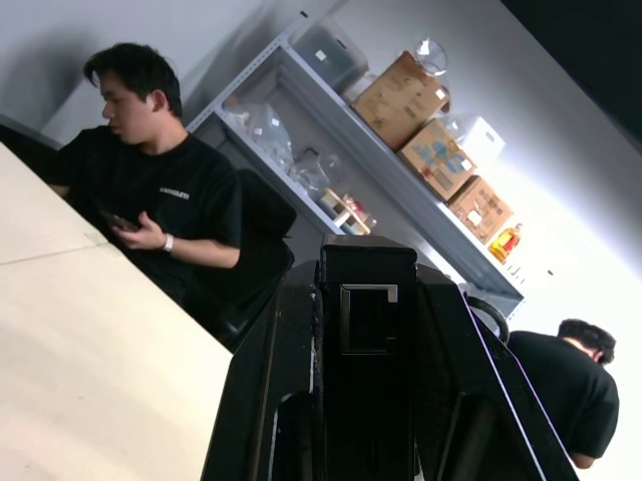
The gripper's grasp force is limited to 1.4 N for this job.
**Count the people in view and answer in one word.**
Two

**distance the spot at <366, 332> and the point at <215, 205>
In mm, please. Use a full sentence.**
The distance of the spot at <366, 332> from the point at <215, 205> is about 1069 millimetres.

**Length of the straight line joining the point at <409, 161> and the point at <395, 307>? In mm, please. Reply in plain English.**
Straight-line distance, the point at <409, 161> to the point at <395, 307>: 1659 millimetres.

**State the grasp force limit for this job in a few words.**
1.4 N

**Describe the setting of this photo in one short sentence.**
It is an indoor room with a pale table and shelves against a light wall.

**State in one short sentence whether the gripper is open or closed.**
The gripper appears to be closed.

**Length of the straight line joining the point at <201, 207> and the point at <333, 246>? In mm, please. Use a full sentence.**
The Euclidean distance from the point at <201, 207> to the point at <333, 246> measures 1064 millimetres.

